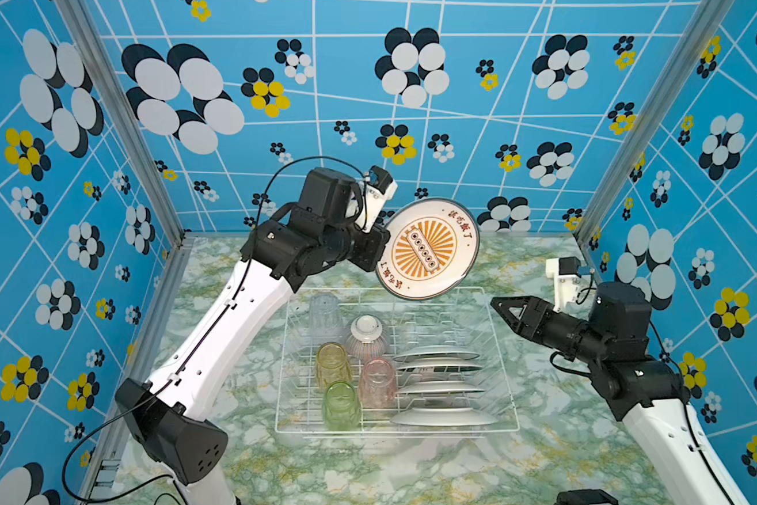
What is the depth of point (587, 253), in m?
1.240
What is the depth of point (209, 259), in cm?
117.5
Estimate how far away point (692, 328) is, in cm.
86.6
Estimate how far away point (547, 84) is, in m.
0.931
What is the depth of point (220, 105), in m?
0.961
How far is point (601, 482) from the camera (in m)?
0.810
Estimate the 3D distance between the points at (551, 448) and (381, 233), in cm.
59.0
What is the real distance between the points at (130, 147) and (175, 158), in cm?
10.3
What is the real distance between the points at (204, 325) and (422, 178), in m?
0.811
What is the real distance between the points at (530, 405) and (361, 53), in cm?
82.5
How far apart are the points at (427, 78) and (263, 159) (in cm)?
44.4
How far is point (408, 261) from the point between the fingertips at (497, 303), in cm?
17.2
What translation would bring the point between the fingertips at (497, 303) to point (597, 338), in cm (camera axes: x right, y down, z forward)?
9.4, 4.0, -14.2
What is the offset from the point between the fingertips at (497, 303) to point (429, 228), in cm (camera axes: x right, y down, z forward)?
-12.0, -13.0, 0.2
